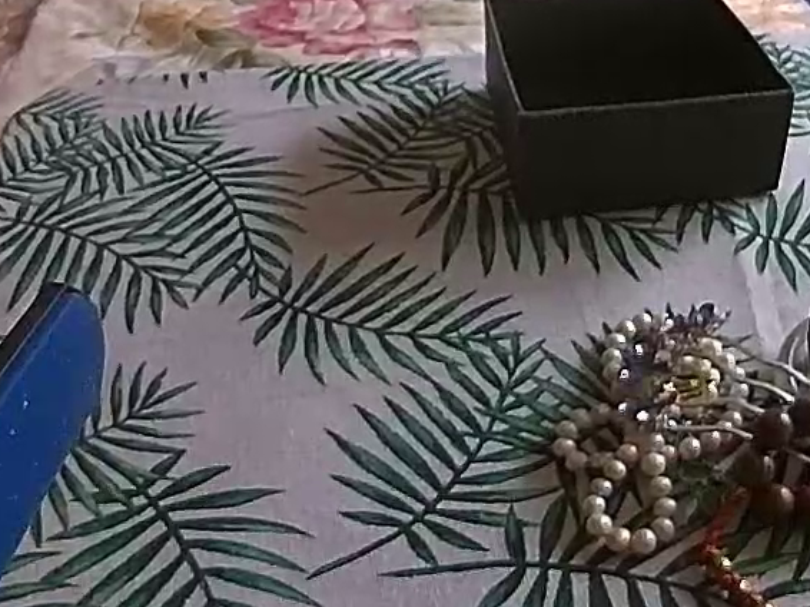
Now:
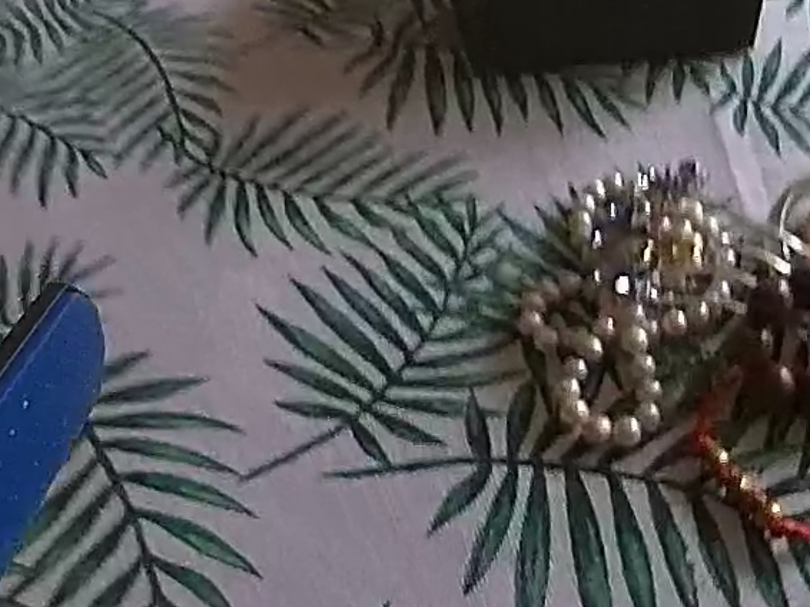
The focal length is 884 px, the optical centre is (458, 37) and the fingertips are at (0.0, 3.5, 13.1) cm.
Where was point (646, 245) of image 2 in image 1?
[667, 380]
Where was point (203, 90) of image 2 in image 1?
[275, 229]
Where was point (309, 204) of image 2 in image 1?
[371, 337]
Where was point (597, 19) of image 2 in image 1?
[632, 167]
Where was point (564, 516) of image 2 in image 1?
out of view
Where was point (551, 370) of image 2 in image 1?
[580, 487]
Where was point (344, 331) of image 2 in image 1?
[400, 451]
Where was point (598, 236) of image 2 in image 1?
[626, 372]
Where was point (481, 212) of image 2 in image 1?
[524, 347]
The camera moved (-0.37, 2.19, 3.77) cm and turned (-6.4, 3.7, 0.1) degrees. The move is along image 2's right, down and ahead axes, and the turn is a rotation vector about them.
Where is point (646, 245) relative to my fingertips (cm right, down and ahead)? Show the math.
Match in image 1: (667, 380)
Lens distortion: too large to triangulate
Estimated depth ≈ 25.9 cm
Right of the camera ≈ 5.7 cm
Down from the camera ≈ 6.3 cm
From the fingertips = (right, down, depth) - fingertips = (5.7, 6.3, 25.9) - (0.0, 3.5, 13.1) = (5.7, 2.8, 12.8) cm
Is that point where the fingertips would close? no
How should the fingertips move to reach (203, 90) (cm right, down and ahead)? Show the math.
Match in image 1: (275, 229)
Lens distortion: too large to triangulate
Estimated depth ≈ 35.0 cm
Right of the camera ≈ -10.4 cm
Down from the camera ≈ 2.2 cm
From the fingertips = (right, down, depth) - fingertips = (-10.4, 2.2, 35.0) - (0.0, 3.5, 13.1) = (-10.4, -1.3, 21.9) cm
Is that point where the fingertips would close? no
